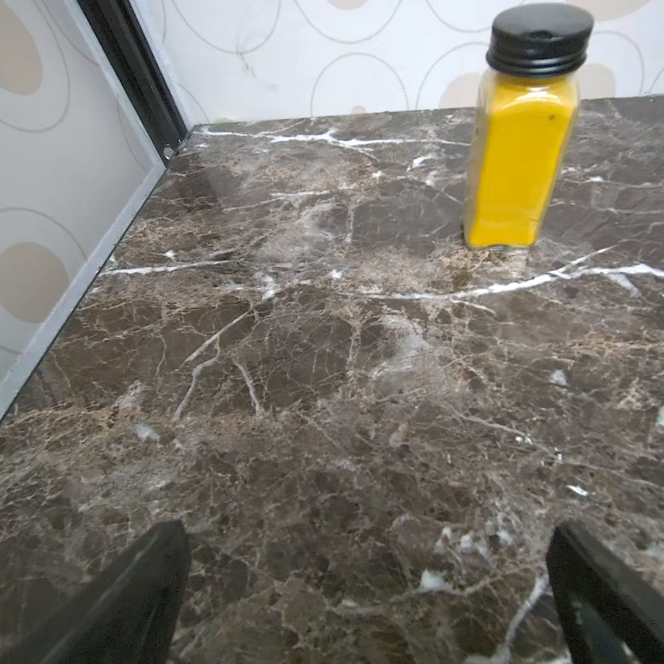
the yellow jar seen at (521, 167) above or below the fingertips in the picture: above
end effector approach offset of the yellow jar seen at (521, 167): 6 in
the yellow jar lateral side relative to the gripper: right
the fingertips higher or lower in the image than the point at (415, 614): higher
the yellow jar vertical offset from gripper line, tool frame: 3 in up
